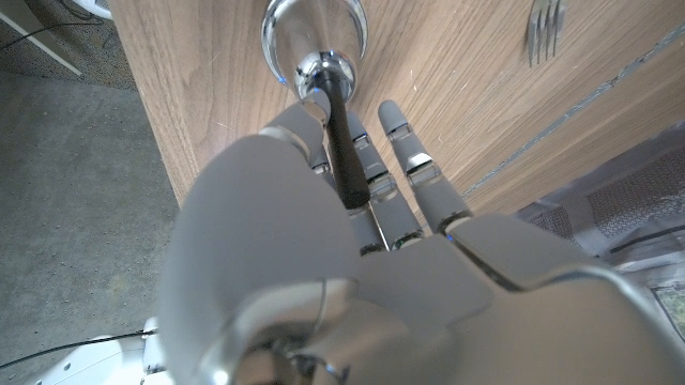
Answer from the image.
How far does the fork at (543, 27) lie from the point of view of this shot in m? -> 0.197m.
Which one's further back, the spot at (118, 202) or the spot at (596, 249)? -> The spot at (118, 202).
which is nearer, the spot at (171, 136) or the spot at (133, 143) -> The spot at (171, 136).
